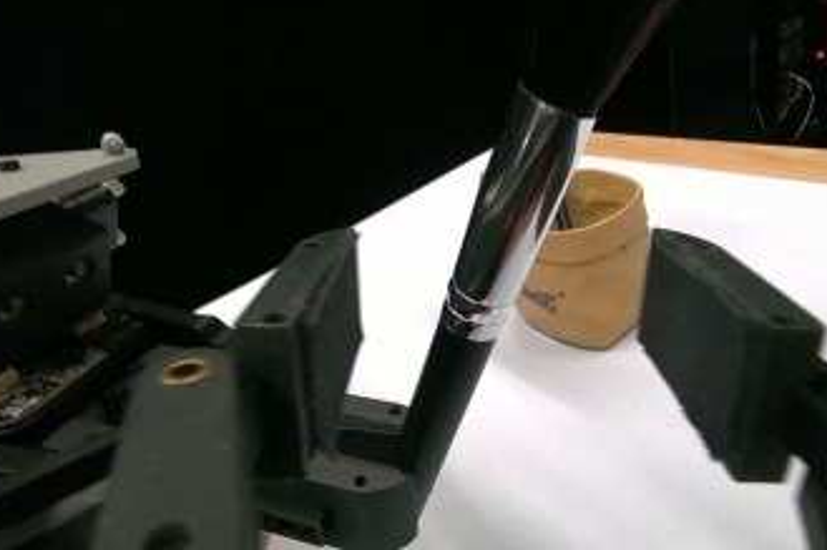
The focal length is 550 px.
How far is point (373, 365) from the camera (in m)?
0.340
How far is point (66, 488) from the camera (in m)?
0.091
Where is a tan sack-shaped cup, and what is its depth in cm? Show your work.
Location: (579, 302)
Edges: (563, 339), (636, 182)
Size in pixels = sqrt((636 - 563)**2 + (339 - 182)**2) = 173 px
Physical size ~ 9.2 cm
Depth = focal length * physical size / size in pixels = 550 * 9.2 / 173 = 29.2 cm
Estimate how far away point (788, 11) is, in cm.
166.1
